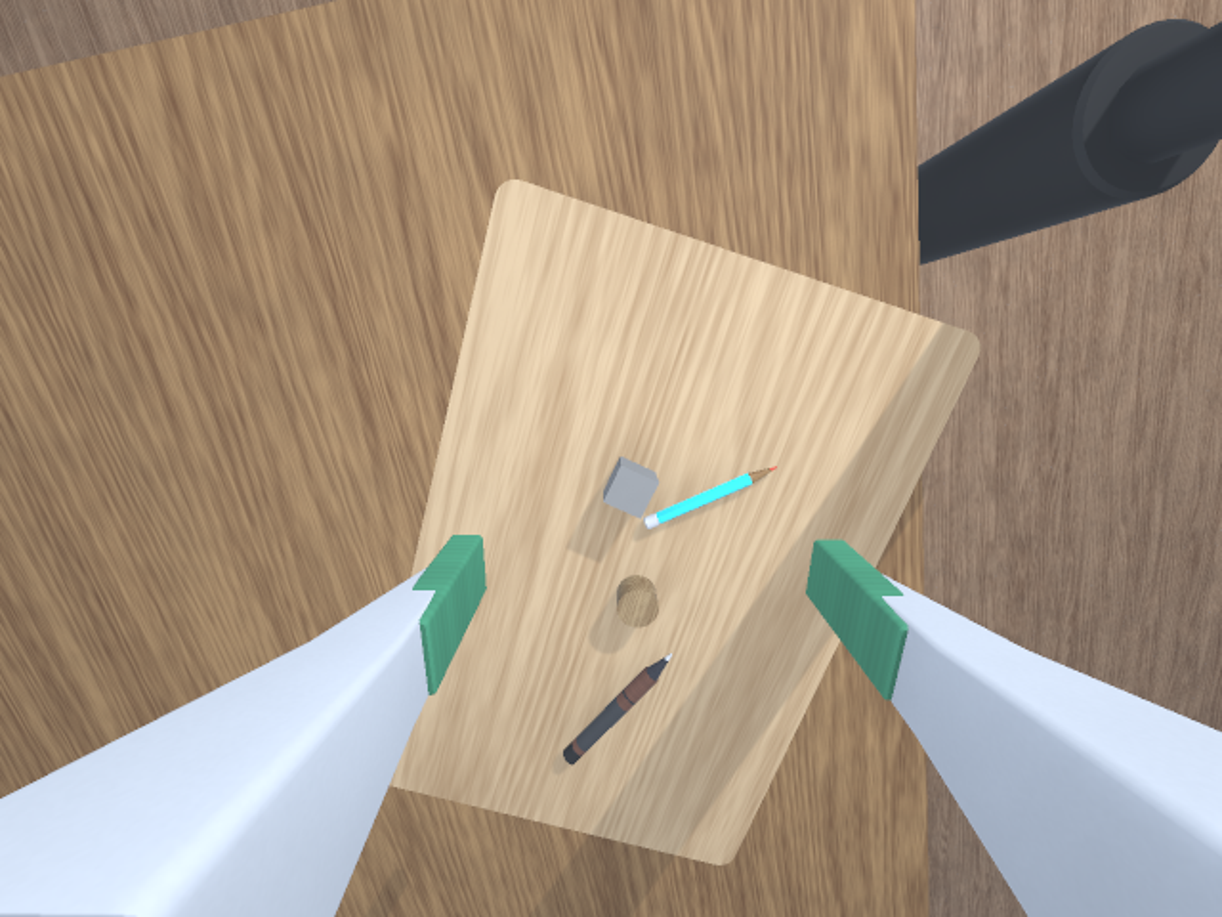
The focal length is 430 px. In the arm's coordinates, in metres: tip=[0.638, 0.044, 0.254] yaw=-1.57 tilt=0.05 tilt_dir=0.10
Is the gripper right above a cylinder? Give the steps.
Cylinder: pixel (636, 600)
Spot straight below the gripper: (625, 431)
Error right in the picture ≈ 0.011 m
Error up in the picture ≈ -0.121 m
Picture right, in the arm's axes = (cos(yaw), sin(yaw)) = (cos(-1.57), sin(-1.57)) = (0.001, -1.000)
Picture up, in the arm's axes = (-sin(yaw), cos(yaw)) = (1.000, 0.001)
Move = error right × picture right + error up × picture up = 0.011 × (0.001, -1.000) + (-0.121) × (1.000, 0.001) = (-0.121, -0.011) m
Target = tip + move = (0.638, 0.044) + (-0.121, -0.011) = (0.517, 0.033) m
Distance to move = √((-0.121)² + (-0.011)²) = 0.121 m
Lined up (within 0.02 m)? 0.121 ≥ 0.02, so no
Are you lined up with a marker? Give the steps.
Marker: pixel (615, 711)
Spot straight below the gripper: (625, 431)
Error right in the picture ≈ -0.002 m
Error up in the picture ≈ -0.226 m
Picture right, in the arm's axes = (cos(yaw), sin(yaw)) = (cos(-1.57), sin(-1.57)) = (0.001, -1.000)
Picture up, in the arm's axes = (-sin(yaw), cos(yaw)) = (1.000, 0.001)
Move = error right × picture right + error up × picture up = -0.002 × (0.001, -1.000) + (-0.226) × (1.000, 0.001) = (-0.226, 0.002) m
Target = tip + move = (0.638, 0.044) + (-0.226, 0.002) = (0.412, 0.046) m
Distance to move = √((-0.226)² + 0.002²) = 0.226 m
Lined up (within 0.02 m)? 0.226 ≥ 0.02, so no
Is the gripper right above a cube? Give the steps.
Cube: pixel (631, 488)
Spot straight below the gripper: (625, 431)
Error right in the picture ≈ 0.004 m
Error up in the picture ≈ -0.034 m
Picture right, in the arm's axes = (cos(yaw), sin(yaw)) = (cos(-1.57), sin(-1.57)) = (0.001, -1.000)
Picture up, in the arm's axes = (-sin(yaw), cos(yaw)) = (1.000, 0.001)
Move = error right × picture right + error up × picture up = 0.004 × (0.001, -1.000) + (-0.034) × (1.000, 0.001) = (-0.034, -0.004) m
Target = tip + move = (0.638, 0.044) + (-0.034, -0.004) = (0.604, 0.040) m
Distance to move = √((-0.034)² + (-0.004)²) = 0.034 m
Lined up (within 0.02 m)? 0.034 ≥ 0.02, so no
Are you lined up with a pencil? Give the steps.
Pencil: pixel (705, 497)
Spot straight below the gripper: (625, 431)
Error right in the picture ≈ 0.059 m
Error up in the picture ≈ -0.046 m
Picture right, in the arm's axes = (cos(yaw), sin(yaw)) = (cos(-1.57), sin(-1.57)) = (0.001, -1.000)
Picture up, in the arm's axes = (-sin(yaw), cos(yaw)) = (1.000, 0.001)
Move = error right × picture right + error up × picture up = 0.059 × (0.001, -1.000) + (-0.046) × (1.000, 0.001) = (-0.046, -0.059) m
Target = tip + move = (0.638, 0.044) + (-0.046, -0.059) = (0.592, -0.015) m
Distance to move = √((-0.046)² + (-0.059)²) = 0.075 m
Lined up (within 0.02 m)? 0.075 ≥ 0.02, so no
